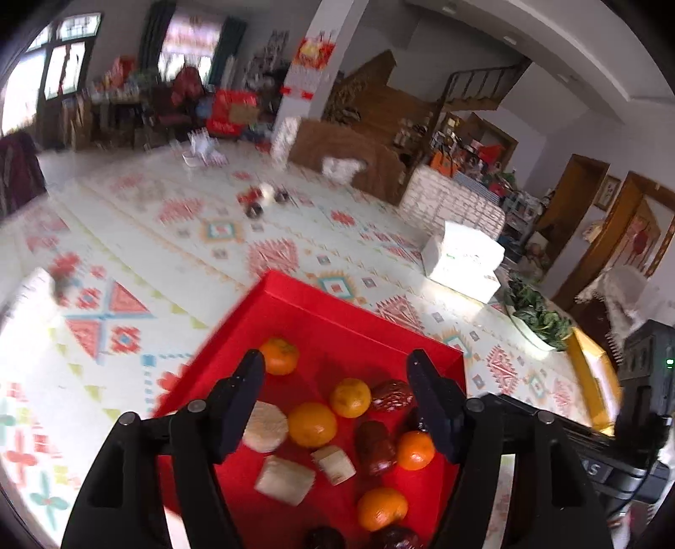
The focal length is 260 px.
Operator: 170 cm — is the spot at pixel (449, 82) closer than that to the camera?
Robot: no
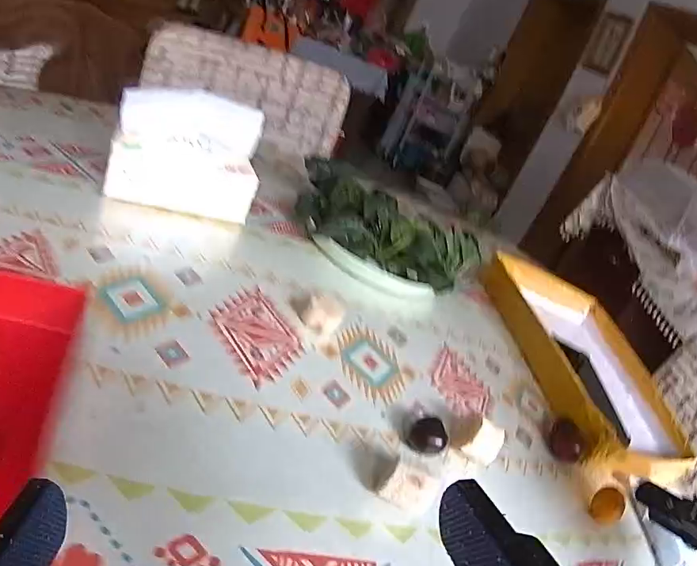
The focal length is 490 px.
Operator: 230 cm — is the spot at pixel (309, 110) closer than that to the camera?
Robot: yes
